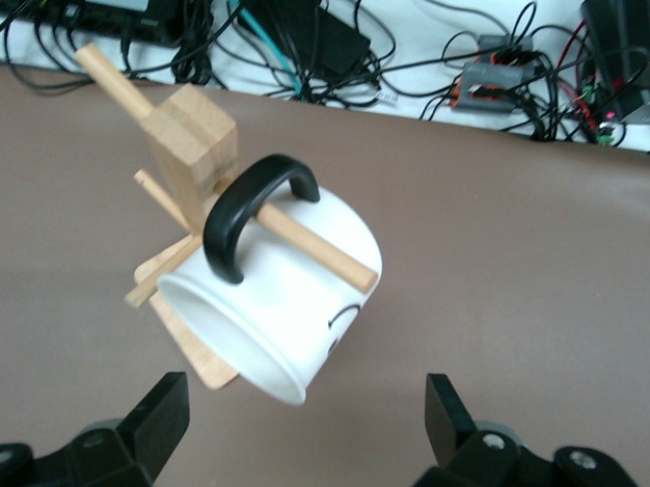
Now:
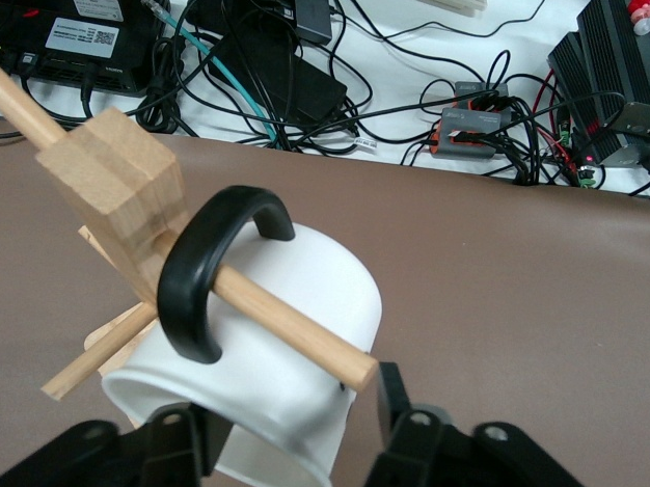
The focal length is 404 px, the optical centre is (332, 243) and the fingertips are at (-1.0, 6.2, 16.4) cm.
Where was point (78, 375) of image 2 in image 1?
[149, 288]
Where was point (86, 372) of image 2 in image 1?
[155, 286]
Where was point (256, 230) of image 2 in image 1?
[290, 189]
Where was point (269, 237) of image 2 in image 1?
[299, 196]
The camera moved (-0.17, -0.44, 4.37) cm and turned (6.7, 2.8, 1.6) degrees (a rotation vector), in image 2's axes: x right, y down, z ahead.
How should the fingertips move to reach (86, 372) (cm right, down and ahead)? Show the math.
Match in image 1: (155, 286)
Lens distortion: small
Without the rotation = (155, 286) rotated by (-6.7, -2.8, -1.6) degrees = (129, 342)
Parallax in x = 129 - 86 = 43 px
Pixels from centre = 129 - 332 = -203 px
Depth = (focal length · move right - pixels from centre · move ahead) / parallax = (404 · (-0.17) - (-203) · 4.37) / 43 = (-68.68 - (-887.11)) / 43 = 818.43 / 43 = 19.0 cm
Right of the camera ≈ -11.7 cm
Down from the camera ≈ 6.2 cm
Offset = (right, down, depth) - fingertips = (-11.7, 6.2, 19.0) - (-1.0, 6.2, 16.4) = (-10.7, 0.0, 2.6) cm
Is that point where the fingertips would close? no
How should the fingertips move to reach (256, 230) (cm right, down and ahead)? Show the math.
Match in image 1: (290, 189)
Lens distortion: small
Without the rotation = (290, 189) rotated by (-6.7, -2.8, -1.6) degrees = (270, 238)
Parallax in x = 270 - 256 = 14 px
Pixels from centre = 270 - 332 = -62 px
Depth = (focal length · move right - pixels from centre · move ahead) / parallax = (404 · (-0.17) - (-62) · 4.37) / 14 = (-68.68 - (-270.94)) / 14 = 202.26 / 14 = 14.4 cm
Right of the camera = (x - centre x) · depth / focal length = (256 - 332) · 14.4 / 404 = -2.7 cm
Down from the camera = (y - centre y) · depth / focal length = (230 - 243) · 14.4 / 404 = -0.5 cm
Offset = (right, down, depth) - fingertips = (-2.7, -0.5, 14.4) - (-1.0, 6.2, 16.4) = (-1.7, -6.7, -2.0) cm
Is that point where the fingertips would close? no
